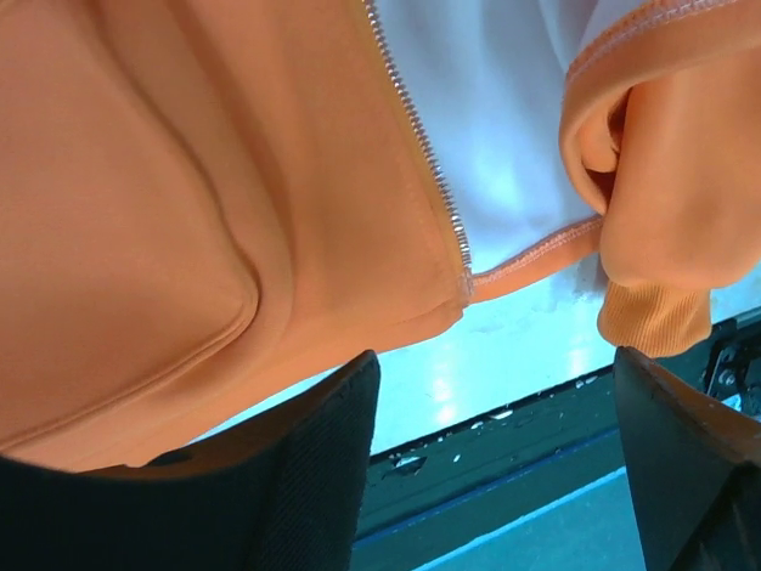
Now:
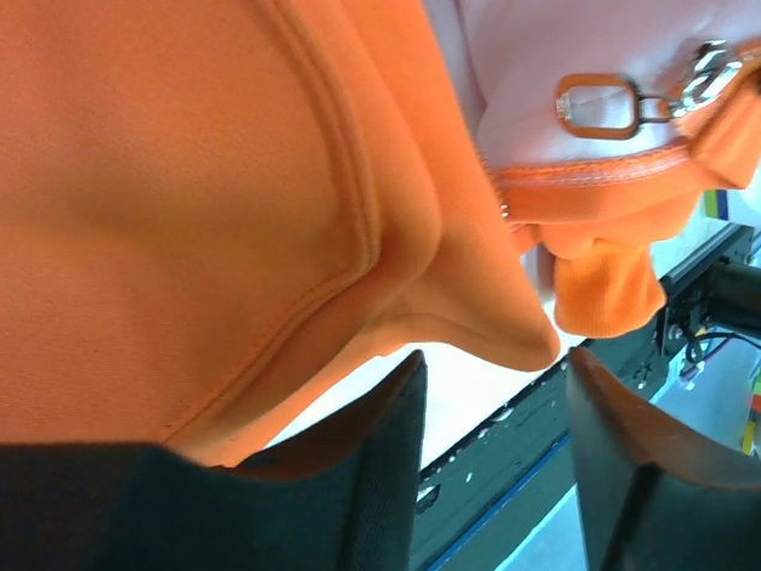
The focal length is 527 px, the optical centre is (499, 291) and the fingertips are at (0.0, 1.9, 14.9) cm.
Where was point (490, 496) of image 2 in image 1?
[478, 478]
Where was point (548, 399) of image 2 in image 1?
[556, 410]
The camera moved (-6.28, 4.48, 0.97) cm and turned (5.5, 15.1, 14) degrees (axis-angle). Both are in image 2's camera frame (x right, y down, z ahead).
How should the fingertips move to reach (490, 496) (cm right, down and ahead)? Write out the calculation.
In image 1: (478, 478)
Lens distortion: small
Corrected for the turn = (478, 478) rotated by (-5.5, -15.1, -14) degrees = (389, 562)
Shift in x = 389 − 490 = -101 px
Pixels from centre = 389 − 499 = -110 px
Depth = (focal length × move right − pixels from centre × move ahead) / shift = (527 × (-6.28) − (-110) × 0.97) / (-101) = (-3309.56 − (-106.7)) / (-101) = -3202.86 / (-101) = 31.7 cm
Right of the camera = (x − centre x) × depth / focal length = (490 − 499) × 31.7 / 527 = -0.5 cm
Down from the camera = (y − centre y) × depth / focal length = (496 − 291) × 31.7 / 527 = 12.3 cm
From the fingertips = (right, down, depth) − fingertips = (-0.5, 12.3, 31.7) − (0.0, 1.9, 14.9) = (-0.5, 10.4, 16.8) cm
Between the fingers? no
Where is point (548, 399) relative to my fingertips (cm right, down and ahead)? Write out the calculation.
In image 1: (556, 410)
Lens distortion: small
Corrected for the turn = (556, 410) rotated by (-5.5, -15.1, -14) degrees = (452, 463)
Shift in x = 452 − 548 = -96 px
Pixels from centre = 452 − 499 = -47 px
Depth = (focal length × move right − pixels from centre × move ahead) / shift = (527 × (-6.28) − (-47) × 0.97) / (-96) = (-3309.56 − (-45.59)) / (-96) = -3263.97 / (-96) = 34.0 cm
Right of the camera = (x − centre x) × depth / focal length = (548 − 499) × 34.0 / 527 = 3.2 cm
Down from the camera = (y − centre y) × depth / focal length = (399 − 291) × 34.0 / 527 = 7.0 cm
From the fingertips = (right, down, depth) − fingertips = (3.2, 7.0, 34.0) − (0.0, 1.9, 14.9) = (3.2, 5.1, 19.1) cm
Between the fingers? no
